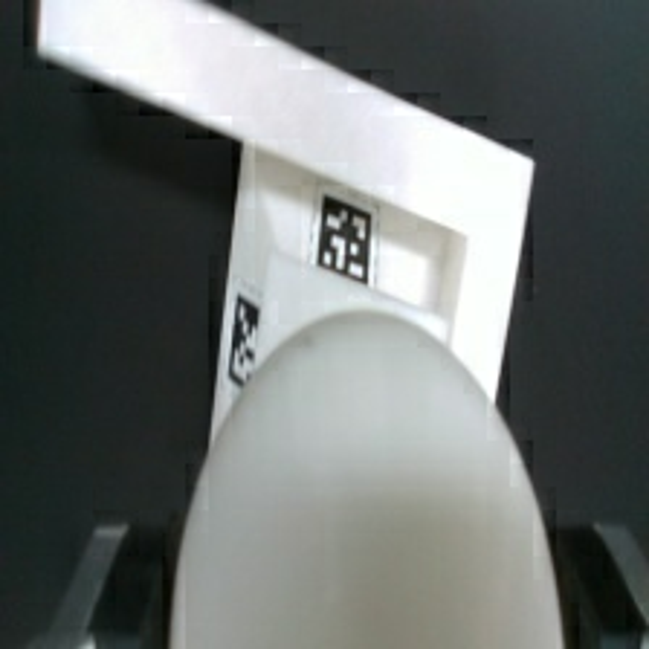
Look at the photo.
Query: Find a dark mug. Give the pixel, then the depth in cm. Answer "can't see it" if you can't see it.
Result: can't see it
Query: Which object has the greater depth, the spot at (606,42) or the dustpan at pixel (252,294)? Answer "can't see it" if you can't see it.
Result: can't see it
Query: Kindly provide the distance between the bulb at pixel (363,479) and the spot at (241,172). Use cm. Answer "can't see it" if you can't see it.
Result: 13.0
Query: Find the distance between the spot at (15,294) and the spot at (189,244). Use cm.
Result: 7.1
